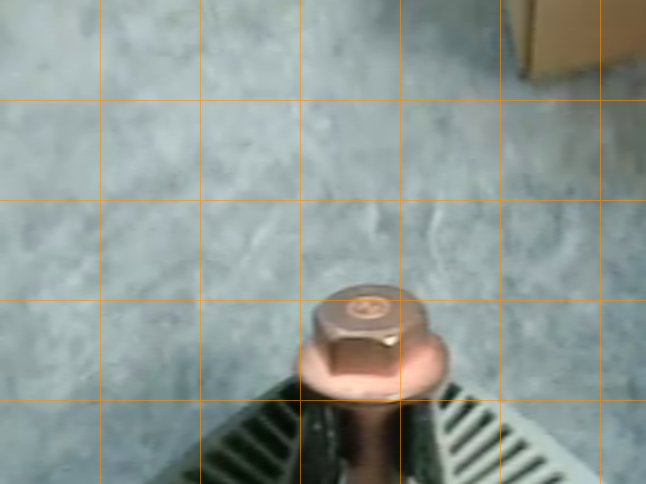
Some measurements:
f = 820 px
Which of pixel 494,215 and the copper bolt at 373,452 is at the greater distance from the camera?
Pixel 494,215
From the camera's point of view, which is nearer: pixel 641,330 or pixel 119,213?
Pixel 641,330
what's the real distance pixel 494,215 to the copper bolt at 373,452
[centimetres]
Roughly 8.7 cm
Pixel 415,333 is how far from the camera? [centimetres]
Roughly 11.4 cm
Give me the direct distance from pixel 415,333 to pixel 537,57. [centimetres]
Roughly 9.9 cm
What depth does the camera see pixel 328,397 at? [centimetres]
Roughly 11.4 cm
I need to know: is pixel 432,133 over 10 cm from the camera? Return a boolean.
True
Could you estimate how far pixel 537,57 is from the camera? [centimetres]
Roughly 18.7 cm
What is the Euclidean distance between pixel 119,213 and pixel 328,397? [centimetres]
Roughly 11.2 cm
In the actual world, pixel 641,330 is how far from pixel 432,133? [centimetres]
Roughly 6.8 cm
